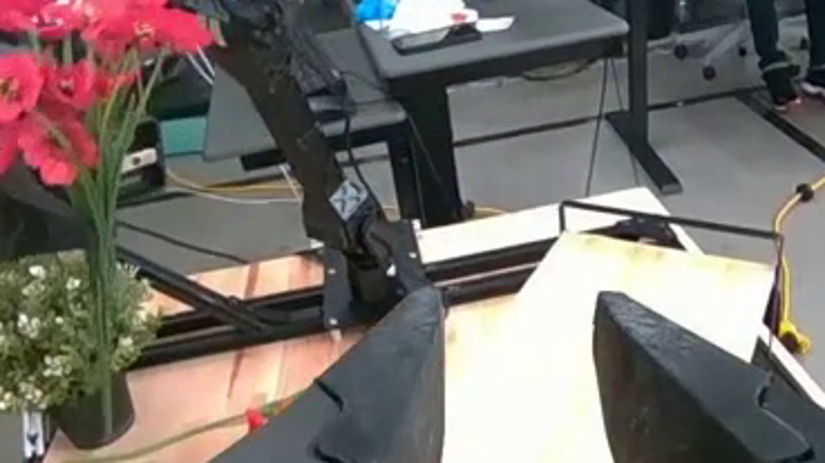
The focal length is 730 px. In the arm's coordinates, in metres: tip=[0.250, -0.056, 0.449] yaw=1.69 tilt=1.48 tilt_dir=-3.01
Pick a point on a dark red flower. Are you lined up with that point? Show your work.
Dark red flower: at (12, 77)
Spot straight below the gripper: below the picture
Gap right in the picture ≈ -0.268 m
Gap up in the picture ≈ 0.303 m
Picture right, in the arm's axes = (cos(yaw), sin(yaw)) = (cos(1.69), sin(1.69)) = (-0.119, 0.993)
Picture up, in the arm's axes = (-sin(yaw), cos(yaw)) = (-0.993, -0.119)
Move = gap right × picture right + gap up × picture up = -0.268 × (-0.119, 0.993) + 0.303 × (-0.993, -0.119) = (-0.269, -0.302) m
Goal = tip + move = (0.250, -0.056) + (-0.269, -0.302) = (-0.019, -0.358) m
Length of the move = √((-0.269)² + (-0.302)²) = 0.404 m
Lined up (within 0.02 m)? 0.404 ≥ 0.02, so no
